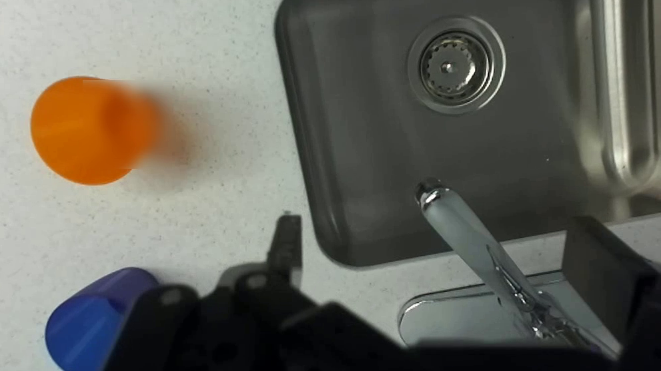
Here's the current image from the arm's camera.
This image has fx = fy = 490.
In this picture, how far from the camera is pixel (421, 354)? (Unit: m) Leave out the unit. 0.094
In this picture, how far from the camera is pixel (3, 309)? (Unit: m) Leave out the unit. 0.475
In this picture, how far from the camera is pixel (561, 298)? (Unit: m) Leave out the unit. 0.460
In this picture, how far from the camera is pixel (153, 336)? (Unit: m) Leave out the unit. 0.097
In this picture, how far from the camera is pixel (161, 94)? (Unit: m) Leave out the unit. 0.424
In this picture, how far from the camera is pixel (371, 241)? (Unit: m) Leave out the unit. 0.599
